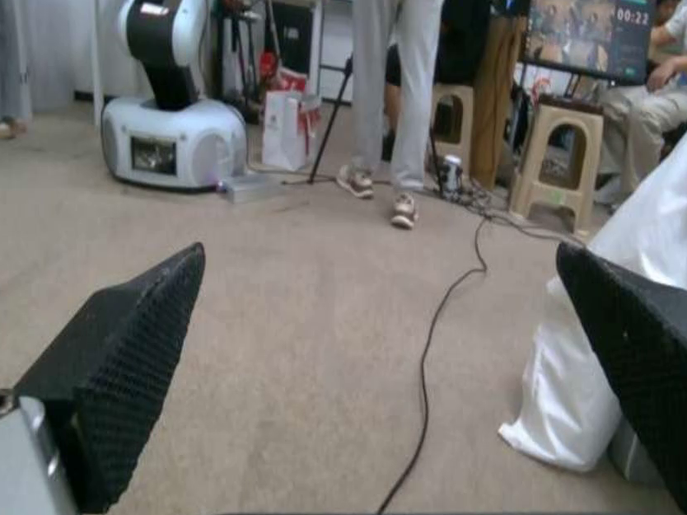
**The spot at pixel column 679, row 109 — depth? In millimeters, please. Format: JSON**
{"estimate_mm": 2024}

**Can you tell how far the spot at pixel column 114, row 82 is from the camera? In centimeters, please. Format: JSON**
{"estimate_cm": 254.9}

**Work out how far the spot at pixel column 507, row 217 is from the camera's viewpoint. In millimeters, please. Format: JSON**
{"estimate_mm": 1953}

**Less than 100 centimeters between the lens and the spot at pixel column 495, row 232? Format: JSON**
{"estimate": false}

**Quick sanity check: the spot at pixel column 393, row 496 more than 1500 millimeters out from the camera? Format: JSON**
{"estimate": false}

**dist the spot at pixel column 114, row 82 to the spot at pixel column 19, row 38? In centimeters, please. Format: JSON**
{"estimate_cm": 67.1}

